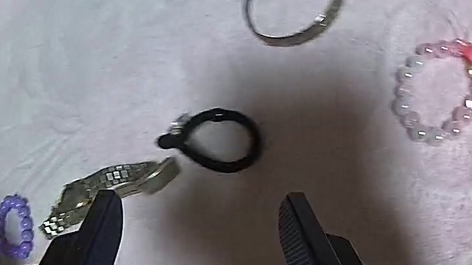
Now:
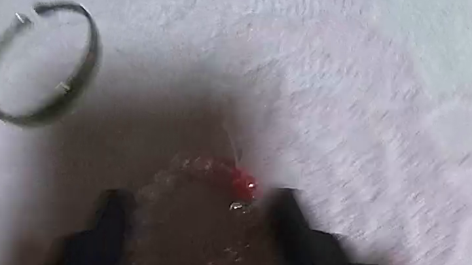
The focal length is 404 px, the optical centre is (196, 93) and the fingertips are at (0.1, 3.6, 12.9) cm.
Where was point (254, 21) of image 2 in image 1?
out of view
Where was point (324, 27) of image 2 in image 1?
out of view
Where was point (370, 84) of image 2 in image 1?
out of view
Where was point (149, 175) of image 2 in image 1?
[405, 59]
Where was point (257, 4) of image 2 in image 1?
out of view
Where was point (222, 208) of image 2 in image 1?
[464, 70]
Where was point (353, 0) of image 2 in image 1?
out of view
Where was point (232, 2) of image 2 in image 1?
out of view
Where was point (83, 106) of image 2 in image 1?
[341, 21]
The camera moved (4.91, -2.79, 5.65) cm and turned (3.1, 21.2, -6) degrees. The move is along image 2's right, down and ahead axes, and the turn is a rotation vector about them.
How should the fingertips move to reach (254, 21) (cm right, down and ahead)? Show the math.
Match in image 1: out of view, so can't triangulate
Depth by eye ≈ 16.0 cm
Right of the camera = (x − centre x) × depth ÷ focal length = (254 − 196) × 16.0 ÷ 404 = 2.3 cm
Down from the camera = (y − centre y) × depth ÷ focal length = (21 − 93) × 16.0 ÷ 404 = -2.9 cm
Offset = (right, down, depth) − fingertips = (2.3, -2.9, 16.0) − (0.1, 3.6, 12.9) = (2.2, -6.5, 3.1) cm
Between the fingers? no
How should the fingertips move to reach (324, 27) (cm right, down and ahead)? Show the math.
Match in image 1: out of view, so can't triangulate
Depth by eye ≈ 15.0 cm
Right of the camera ≈ 5.0 cm
Down from the camera ≈ -2.6 cm
Offset = (right, down, depth) − fingertips = (5.0, -2.6, 15.0) − (0.1, 3.6, 12.9) = (4.9, -6.2, 2.1) cm
Between the fingers? no
